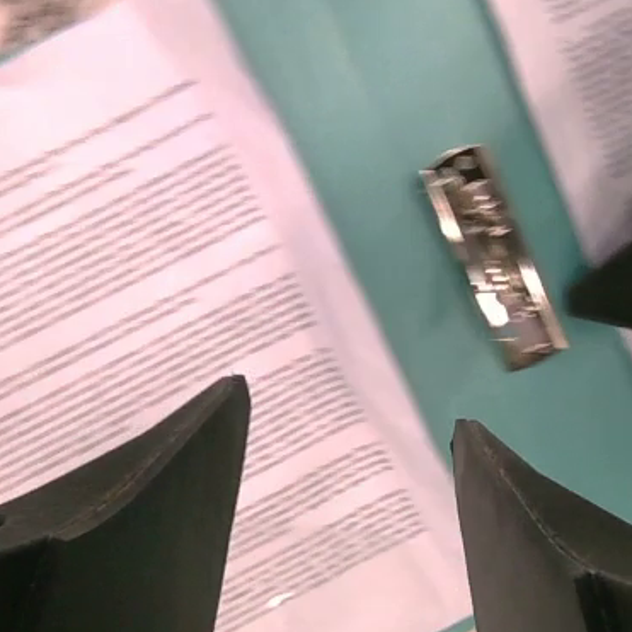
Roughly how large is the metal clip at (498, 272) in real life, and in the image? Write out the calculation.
Actual span ≈ 9.8 cm
Edge pixels: (446, 152), (537, 360)
Span in the image = √((537 − 446)² + (360 − 152)²) = 227 px
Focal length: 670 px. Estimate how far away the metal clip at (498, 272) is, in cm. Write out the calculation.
Distance = focal length × actual span / span in the image = 670 × 9.8 / 227 = 28.9 cm
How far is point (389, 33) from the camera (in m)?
0.265
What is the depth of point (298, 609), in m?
0.300
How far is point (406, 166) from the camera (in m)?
0.275
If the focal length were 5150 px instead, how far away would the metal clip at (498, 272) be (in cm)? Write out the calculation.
Distance = focal length × actual span / span in the image = 5150 × 9.8 / 227 = 222.3 cm
